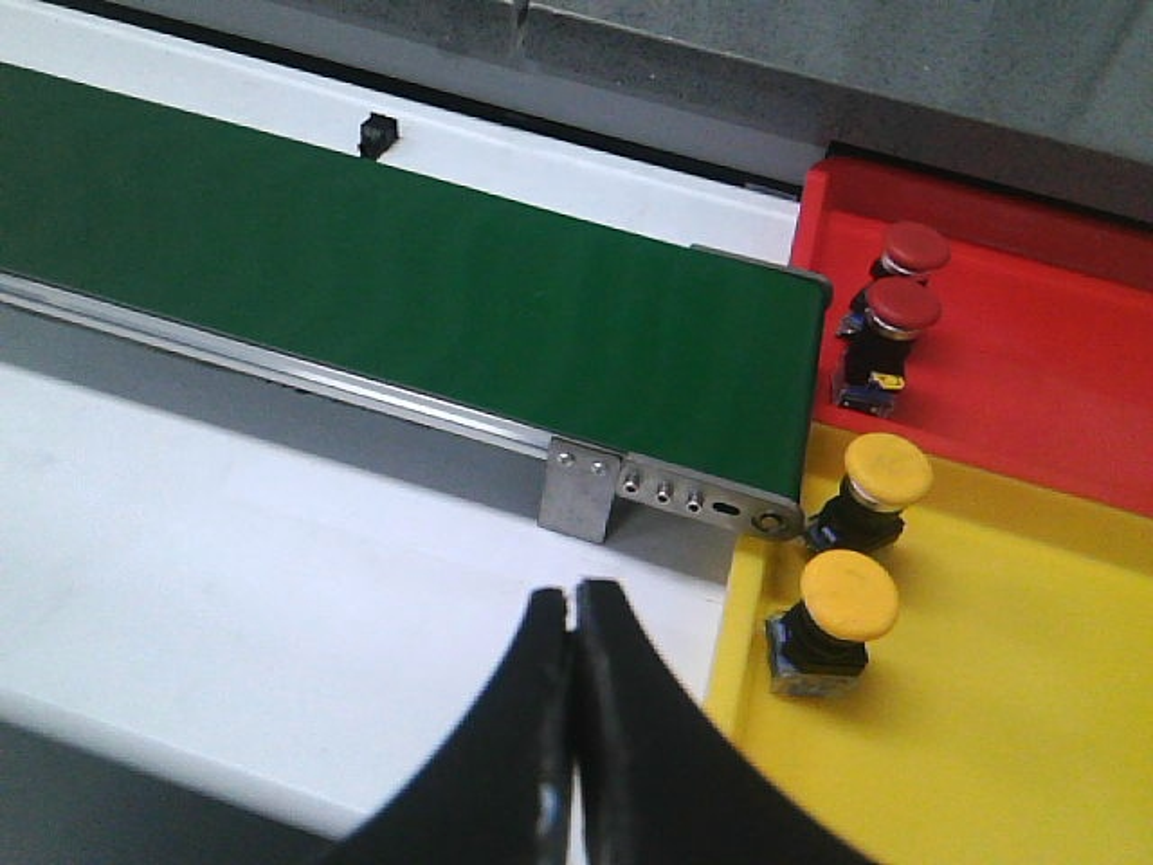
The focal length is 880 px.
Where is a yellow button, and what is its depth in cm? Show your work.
Location: (847, 590)
Endpoints: (802, 595), (896, 595)
Size in pixels = 896 − 802 = 94 px
True size ≈ 3.6 cm
Distance from the camera = focal length × true size ÷ size in pixels = 880 × 3.6 ÷ 94 = 33.7 cm
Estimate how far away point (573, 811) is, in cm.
8.8
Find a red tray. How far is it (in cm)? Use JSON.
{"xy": [1031, 388], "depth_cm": 53.9}
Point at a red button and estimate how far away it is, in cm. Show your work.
Location: (907, 305)
Endpoints: (867, 304), (939, 304)
Size in pixels = 939 − 867 = 72 px
True size ≈ 3.7 cm
Distance from the camera = focal length × true size ÷ size in pixels = 880 × 3.7 ÷ 72 = 45.2 cm
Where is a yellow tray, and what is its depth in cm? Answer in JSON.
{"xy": [991, 739], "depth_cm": 39.0}
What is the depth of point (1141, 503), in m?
0.45
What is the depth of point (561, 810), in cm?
6.7
